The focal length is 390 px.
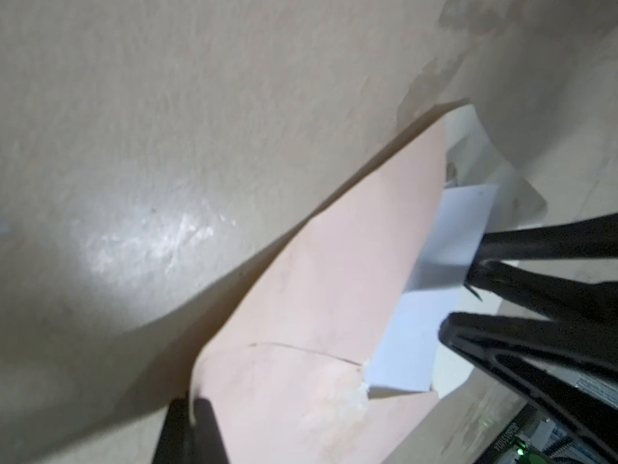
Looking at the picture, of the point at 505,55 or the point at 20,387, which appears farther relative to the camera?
the point at 505,55

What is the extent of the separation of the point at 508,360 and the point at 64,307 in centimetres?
14.2

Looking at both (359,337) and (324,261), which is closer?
(324,261)

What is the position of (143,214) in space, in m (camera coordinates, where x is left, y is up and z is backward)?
(0.032, 0.003, -0.070)

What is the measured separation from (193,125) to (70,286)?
37 millimetres

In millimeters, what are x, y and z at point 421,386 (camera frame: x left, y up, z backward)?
(-50, -69, -222)

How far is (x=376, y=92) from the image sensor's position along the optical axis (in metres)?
0.11

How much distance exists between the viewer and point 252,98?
79 millimetres

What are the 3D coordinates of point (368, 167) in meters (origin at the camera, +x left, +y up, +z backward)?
(-0.015, 0.017, -0.120)

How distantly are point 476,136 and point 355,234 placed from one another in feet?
0.21

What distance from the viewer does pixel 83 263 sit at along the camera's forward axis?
6.5 centimetres

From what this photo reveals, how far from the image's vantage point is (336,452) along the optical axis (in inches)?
7.27

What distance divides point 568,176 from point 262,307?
224 millimetres

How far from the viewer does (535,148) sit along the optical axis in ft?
0.69

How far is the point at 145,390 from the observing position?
9.0cm

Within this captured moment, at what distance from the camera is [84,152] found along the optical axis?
5.7 centimetres

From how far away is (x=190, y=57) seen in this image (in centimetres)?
6.5

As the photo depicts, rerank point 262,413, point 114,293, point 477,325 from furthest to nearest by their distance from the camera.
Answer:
point 477,325
point 262,413
point 114,293

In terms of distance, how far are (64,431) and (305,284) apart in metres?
0.07

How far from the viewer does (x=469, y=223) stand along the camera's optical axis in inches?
6.78

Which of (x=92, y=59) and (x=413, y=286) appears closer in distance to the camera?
(x=92, y=59)

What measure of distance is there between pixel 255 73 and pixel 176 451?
2.77 inches

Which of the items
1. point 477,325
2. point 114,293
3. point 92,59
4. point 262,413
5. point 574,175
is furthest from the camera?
point 574,175
